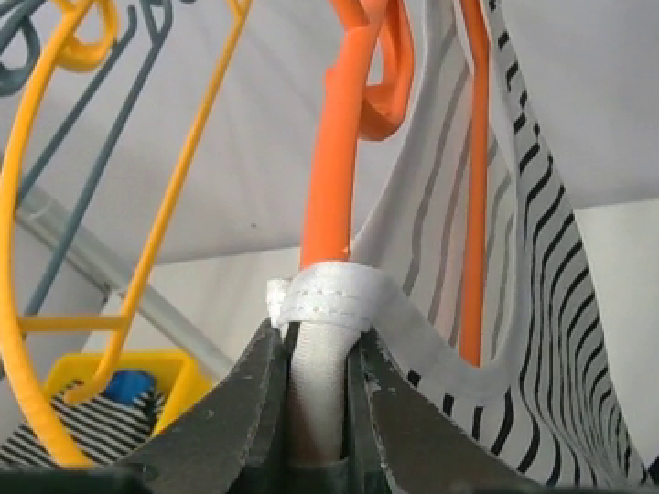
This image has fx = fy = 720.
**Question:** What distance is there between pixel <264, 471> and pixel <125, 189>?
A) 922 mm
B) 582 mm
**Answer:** A

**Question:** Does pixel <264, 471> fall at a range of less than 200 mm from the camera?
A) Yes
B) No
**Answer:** A

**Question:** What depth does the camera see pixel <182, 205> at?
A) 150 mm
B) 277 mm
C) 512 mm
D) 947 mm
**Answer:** D

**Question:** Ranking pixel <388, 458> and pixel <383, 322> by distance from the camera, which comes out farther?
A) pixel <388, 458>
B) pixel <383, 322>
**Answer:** B

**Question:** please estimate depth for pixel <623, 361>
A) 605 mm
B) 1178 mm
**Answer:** A

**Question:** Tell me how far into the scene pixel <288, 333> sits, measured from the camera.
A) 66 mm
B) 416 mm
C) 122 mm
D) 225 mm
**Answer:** C

